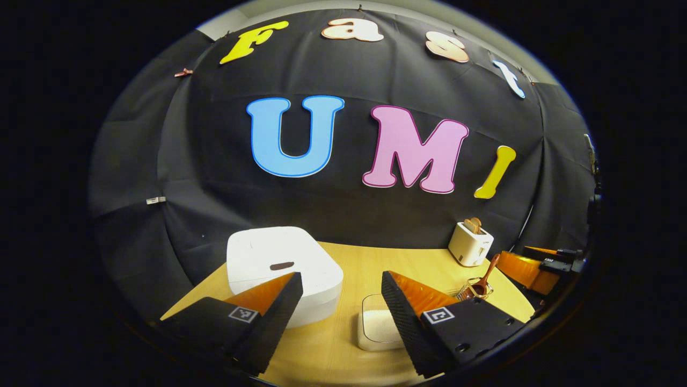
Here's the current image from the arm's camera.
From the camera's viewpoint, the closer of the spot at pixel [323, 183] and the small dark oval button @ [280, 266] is the small dark oval button @ [280, 266].
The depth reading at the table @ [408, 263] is 63.7 cm.
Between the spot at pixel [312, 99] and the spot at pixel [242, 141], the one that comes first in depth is the spot at pixel [312, 99].
